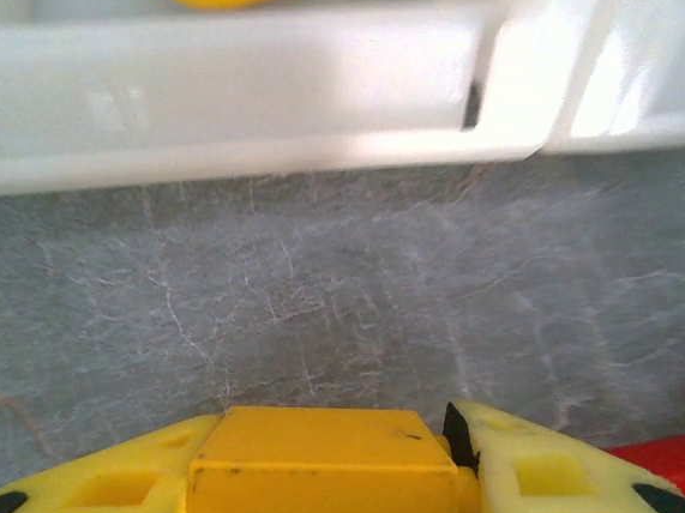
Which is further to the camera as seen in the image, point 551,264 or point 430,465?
point 551,264

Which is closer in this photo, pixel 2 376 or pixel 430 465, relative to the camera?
pixel 430 465

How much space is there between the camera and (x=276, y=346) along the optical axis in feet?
0.38

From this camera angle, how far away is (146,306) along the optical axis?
114mm

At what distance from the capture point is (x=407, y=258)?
0.387ft

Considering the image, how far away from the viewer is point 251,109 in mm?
81

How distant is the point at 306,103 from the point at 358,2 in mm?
55

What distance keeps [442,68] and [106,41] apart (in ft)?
0.18

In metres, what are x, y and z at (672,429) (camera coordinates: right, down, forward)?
(0.083, 0.043, 0.118)

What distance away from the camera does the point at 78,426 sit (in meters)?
0.11

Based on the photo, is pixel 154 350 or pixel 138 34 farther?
pixel 154 350

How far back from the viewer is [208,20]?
0.244 feet

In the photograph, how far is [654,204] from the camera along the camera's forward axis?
12.2 centimetres

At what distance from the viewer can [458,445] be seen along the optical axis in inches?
3.00

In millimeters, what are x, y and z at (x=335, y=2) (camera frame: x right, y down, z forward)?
(-2, -64, 119)

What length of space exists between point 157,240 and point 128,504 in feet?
0.20

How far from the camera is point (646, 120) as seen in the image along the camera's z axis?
0.09 m

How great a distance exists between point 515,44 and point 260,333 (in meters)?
0.08

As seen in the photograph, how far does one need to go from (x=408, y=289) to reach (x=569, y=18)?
66mm

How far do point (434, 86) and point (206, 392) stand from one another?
85 mm

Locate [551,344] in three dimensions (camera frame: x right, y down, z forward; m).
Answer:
(0.052, 0.022, 0.118)
